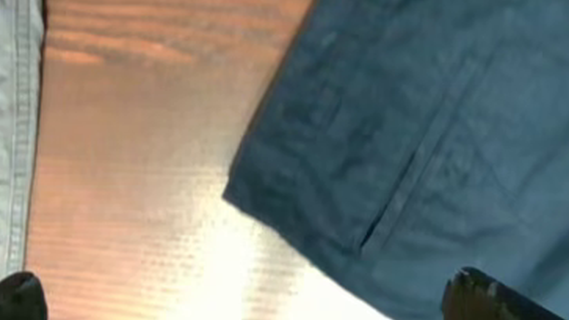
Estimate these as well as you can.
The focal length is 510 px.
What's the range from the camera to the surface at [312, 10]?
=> 311 millimetres
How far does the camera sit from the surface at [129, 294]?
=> 358 millimetres
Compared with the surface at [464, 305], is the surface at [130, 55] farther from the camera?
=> Yep
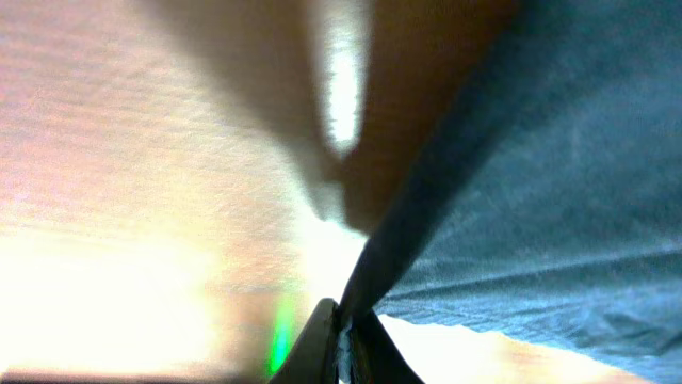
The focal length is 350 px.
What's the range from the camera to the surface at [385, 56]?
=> 61 millimetres
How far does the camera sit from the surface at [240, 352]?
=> 191 millimetres
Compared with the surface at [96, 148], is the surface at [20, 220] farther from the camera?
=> Yep
